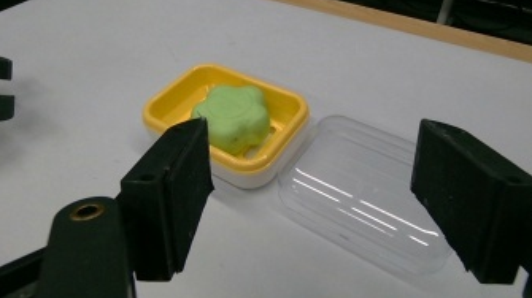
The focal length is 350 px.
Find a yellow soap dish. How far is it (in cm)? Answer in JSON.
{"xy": [248, 168], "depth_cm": 25.2}
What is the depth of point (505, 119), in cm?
32.0
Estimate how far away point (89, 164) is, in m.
0.303
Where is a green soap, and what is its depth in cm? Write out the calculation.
Location: (232, 108)
Edge pixels: (216, 87), (253, 145)
Size in pixels = √((253 - 216)² + (145 - 87)²) = 69 px
True size ≈ 6.0 cm
Distance = focal length × true size / size in pixels = 350 × 6.0 / 69 = 30.4 cm
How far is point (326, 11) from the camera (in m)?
0.512
